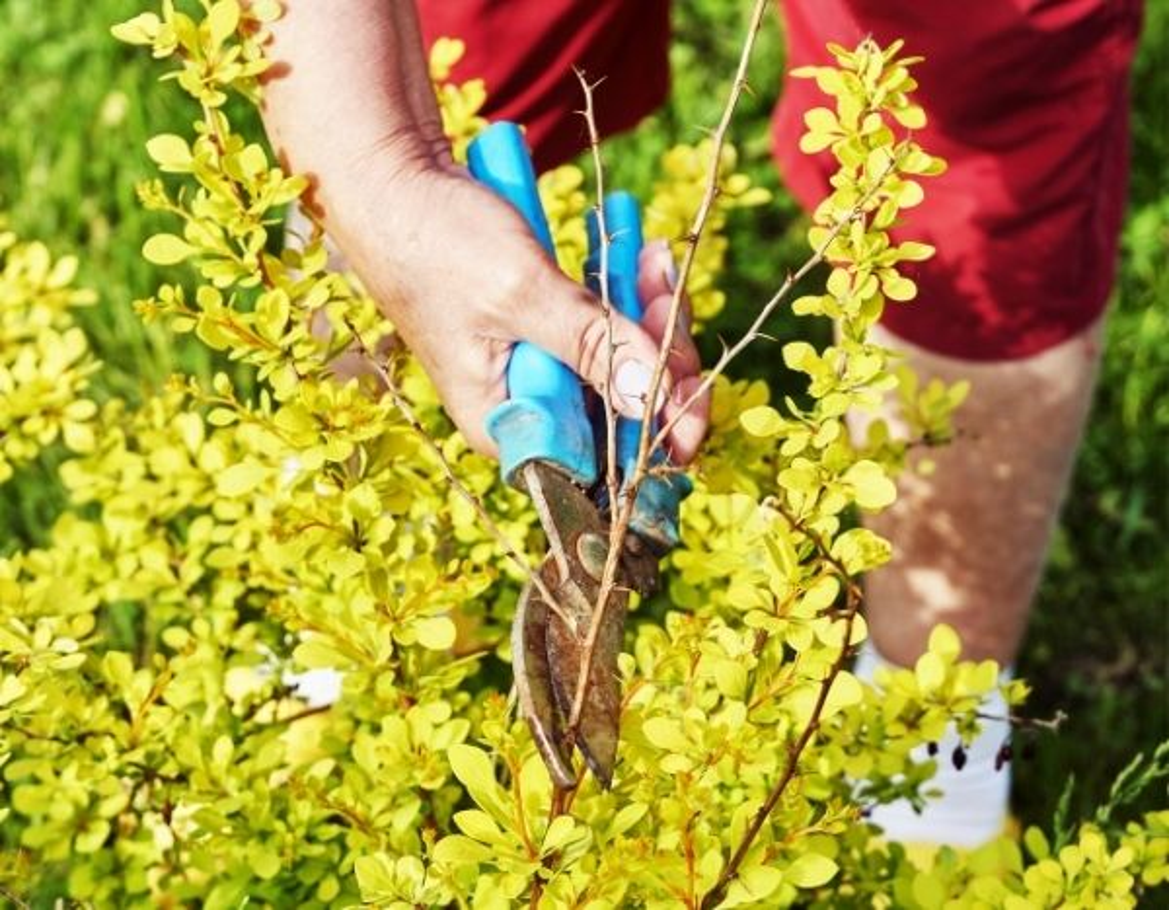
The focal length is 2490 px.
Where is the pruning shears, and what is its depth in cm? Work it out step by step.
Location: (573, 495)
Opposite edges: (515, 127), (603, 782)
Size in the image = sqrt((603 - 515)**2 + (782 - 127)**2) = 661 px
True size ~ 20.9 cm
Distance = focal length * true size / size in the image = 2490 * 20.9 / 661 = 78.7 cm
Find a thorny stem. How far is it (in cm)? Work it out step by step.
Location: (604, 295)
Opposite edges: (577, 69), (616, 544)
Size in the image = sqrt((616 - 577)**2 + (544 - 69)**2) = 477 px
True size ~ 14.5 cm
Distance = focal length * true size / size in the image = 2490 * 14.5 / 477 = 75.7 cm
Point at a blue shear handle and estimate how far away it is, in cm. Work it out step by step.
Location: (530, 367)
Opposite edges: (503, 121), (569, 476)
Size in the image = sqrt((569 - 503)**2 + (476 - 121)**2) = 361 px
True size ~ 11.7 cm
Distance = focal length * true size / size in the image = 2490 * 11.7 / 361 = 80.7 cm
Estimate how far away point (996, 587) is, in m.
1.134
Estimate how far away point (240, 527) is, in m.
0.903
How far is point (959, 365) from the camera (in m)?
1.099
